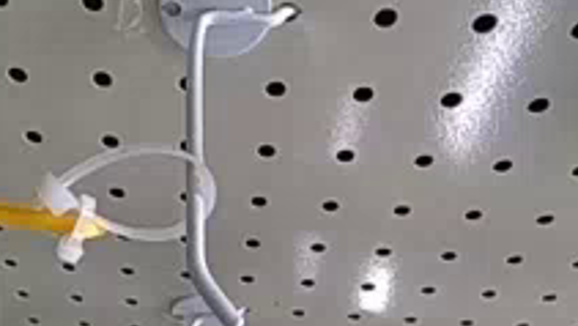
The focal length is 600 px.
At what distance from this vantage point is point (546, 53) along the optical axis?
0.198 metres

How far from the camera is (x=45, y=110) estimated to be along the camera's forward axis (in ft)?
0.665

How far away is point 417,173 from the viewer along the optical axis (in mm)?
235

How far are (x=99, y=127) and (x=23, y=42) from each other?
0.041 m

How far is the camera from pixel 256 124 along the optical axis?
21.2 cm

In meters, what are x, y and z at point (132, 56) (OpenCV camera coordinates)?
(-0.051, -0.035, 0.189)

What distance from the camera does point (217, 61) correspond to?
19.2cm

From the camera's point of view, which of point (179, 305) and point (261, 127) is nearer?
point (261, 127)

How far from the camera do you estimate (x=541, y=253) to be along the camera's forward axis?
0.900 feet

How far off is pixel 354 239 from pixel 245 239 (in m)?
0.048

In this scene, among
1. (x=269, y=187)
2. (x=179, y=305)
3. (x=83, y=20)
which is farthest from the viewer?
(x=179, y=305)

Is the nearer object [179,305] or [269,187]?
[269,187]

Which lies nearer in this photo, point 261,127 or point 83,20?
point 83,20

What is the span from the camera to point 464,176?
236mm

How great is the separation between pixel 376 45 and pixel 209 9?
5.3cm

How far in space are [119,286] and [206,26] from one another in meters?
0.166

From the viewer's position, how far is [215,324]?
308 mm

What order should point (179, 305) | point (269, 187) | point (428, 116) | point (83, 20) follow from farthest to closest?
1. point (179, 305)
2. point (269, 187)
3. point (428, 116)
4. point (83, 20)

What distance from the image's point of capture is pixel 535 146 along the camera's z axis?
0.227 meters

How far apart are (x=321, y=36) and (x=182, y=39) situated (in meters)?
0.043

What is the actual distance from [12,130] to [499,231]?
0.659 ft

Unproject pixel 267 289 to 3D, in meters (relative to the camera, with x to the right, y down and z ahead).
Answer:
(-0.012, 0.062, 0.291)

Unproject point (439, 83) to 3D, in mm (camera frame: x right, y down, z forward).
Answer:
(47, -25, 204)
